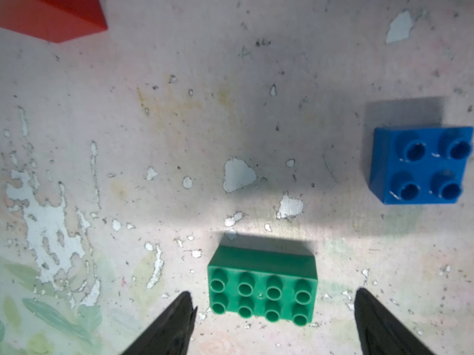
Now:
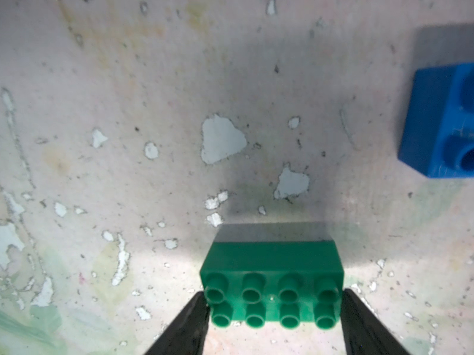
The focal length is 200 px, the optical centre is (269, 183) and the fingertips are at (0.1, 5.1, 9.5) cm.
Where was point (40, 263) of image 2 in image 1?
[93, 268]
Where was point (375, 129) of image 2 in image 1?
[350, 168]
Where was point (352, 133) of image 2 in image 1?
[333, 170]
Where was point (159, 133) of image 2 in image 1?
[194, 170]
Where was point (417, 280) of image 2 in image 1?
[398, 289]
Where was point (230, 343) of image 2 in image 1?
[240, 345]
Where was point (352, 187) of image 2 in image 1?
[337, 210]
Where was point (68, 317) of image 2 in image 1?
[108, 316]
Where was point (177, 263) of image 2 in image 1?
[200, 270]
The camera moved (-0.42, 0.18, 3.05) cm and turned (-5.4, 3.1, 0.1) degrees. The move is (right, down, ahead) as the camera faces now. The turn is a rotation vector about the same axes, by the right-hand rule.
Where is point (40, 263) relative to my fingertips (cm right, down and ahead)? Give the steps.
Match in image 1: (93, 268)
Lens distortion: small
Corrected for the turn = (93, 268) rotated by (5.4, -3.1, -0.1) degrees = (80, 250)
Shift in x = 80 - 40 = 40 px
Pixels from centre = 80 - 269 = -189 px
Depth = (focal length * move right - pixels from centre * move ahead) / shift = (200 * (-0.42) - (-189) * 3.05) / 40 = (-84 - (-576.45)) / 40 = 492.45 / 40 = 12.3 cm
Right of the camera ~ -14.1 cm
Down from the camera ~ 4.6 cm
From the fingertips = (right, down, depth) - fingertips = (-14.1, 4.6, 12.3) - (0.1, 5.1, 9.5) = (-14.2, -0.5, 2.8) cm
Between the fingers? no
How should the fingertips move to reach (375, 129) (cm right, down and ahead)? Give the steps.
Match in image 1: (350, 168)
Lens distortion: small
Corrected for the turn = (350, 168) rotated by (5.4, -3.1, -0.1) degrees = (338, 149)
Shift in x = 338 - 375 = -37 px
Pixels from centre = 338 - 269 = 69 px
Depth = (focal length * move right - pixels from centre * move ahead) / shift = (200 * (-0.42) - 69 * 3.05) / (-37) = (-84 - 210.45) / (-37) = -294.45 / (-37) = 8.0 cm
Right of the camera = (x - centre x) * depth / focal length = (375 - 269) * 8.0 / 200 = 4.2 cm
Down from the camera = (y - centre y) * depth / focal length = (129 - 183) * 8.0 / 200 = -2.2 cm
From the fingertips = (right, down, depth) - fingertips = (4.2, -2.2, 8.0) - (0.1, 5.1, 9.5) = (4.1, -7.3, -1.5) cm
Between the fingers? no
